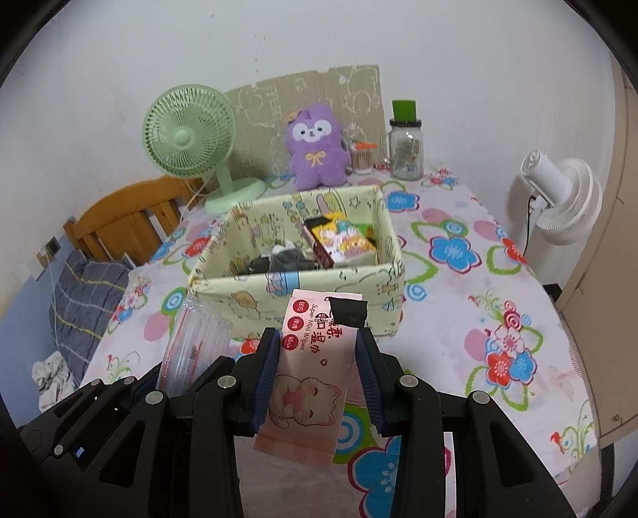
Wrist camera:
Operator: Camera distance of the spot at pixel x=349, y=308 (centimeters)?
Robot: 12.6 cm
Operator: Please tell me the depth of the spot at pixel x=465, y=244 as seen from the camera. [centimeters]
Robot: 32.1 cm
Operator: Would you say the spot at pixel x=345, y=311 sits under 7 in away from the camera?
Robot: yes
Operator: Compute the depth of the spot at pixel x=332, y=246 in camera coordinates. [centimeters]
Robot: 23.3 cm
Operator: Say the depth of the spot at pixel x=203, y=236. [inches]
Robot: 18.9 in
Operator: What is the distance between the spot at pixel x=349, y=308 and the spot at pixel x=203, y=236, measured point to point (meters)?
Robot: 0.451 m
